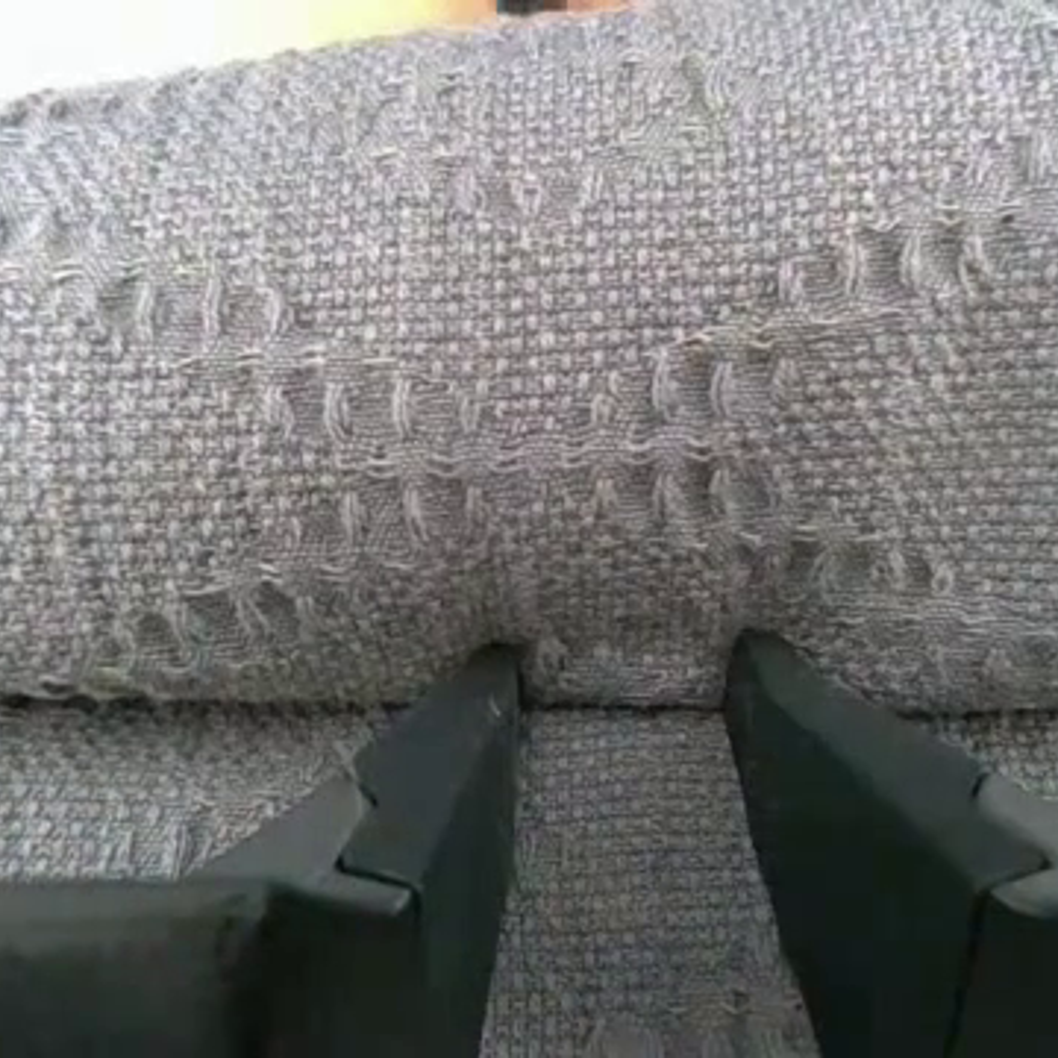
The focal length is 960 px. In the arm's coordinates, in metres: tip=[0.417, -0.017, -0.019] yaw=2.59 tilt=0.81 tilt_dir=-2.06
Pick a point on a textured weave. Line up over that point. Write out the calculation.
Textured weave: pixel (886, 327)
Where the gripper would land: (640, 703)
Gap right in the picture ≈ 0.027 m
Gap up in the picture ≈ 0.032 m
Picture right, in the arm's axes = (cos(yaw), sin(yaw)) = (cos(2.59), sin(2.59)) = (-0.852, 0.524)
Picture up, in the arm's axes = (-sin(yaw), cos(yaw)) = (-0.524, -0.852)
Move = gap right × picture right + gap up × picture up = 0.027 × (-0.852, 0.524) + 0.032 × (-0.524, -0.852) = (-0.040, -0.013) m
New position = tip + move = (0.417, -0.017) + (-0.040, -0.013) = (0.377, -0.030) m
Distance to move = √((-0.040)² + (-0.013)²) = 0.042 m
Lined up before moving (within 0.02 m)? 0.042 ≥ 0.02, so no
